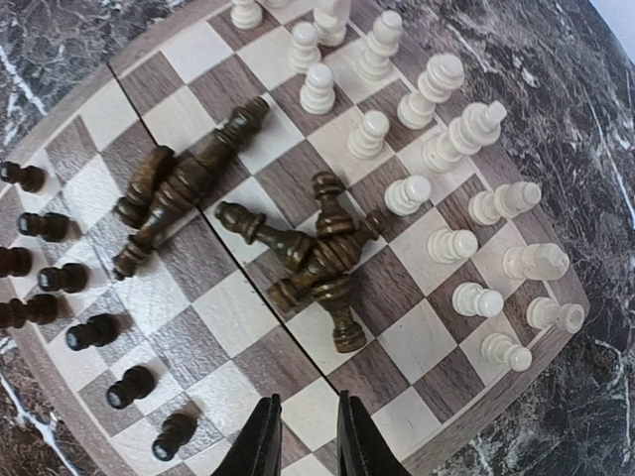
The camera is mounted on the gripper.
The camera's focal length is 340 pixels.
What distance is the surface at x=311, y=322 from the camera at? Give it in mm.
I'd estimate 147 millimeters.

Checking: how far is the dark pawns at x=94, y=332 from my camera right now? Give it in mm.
130 millimeters or so.

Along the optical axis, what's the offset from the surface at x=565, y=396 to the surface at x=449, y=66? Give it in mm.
Depth difference is -66 millimeters.

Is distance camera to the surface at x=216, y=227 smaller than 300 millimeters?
Yes

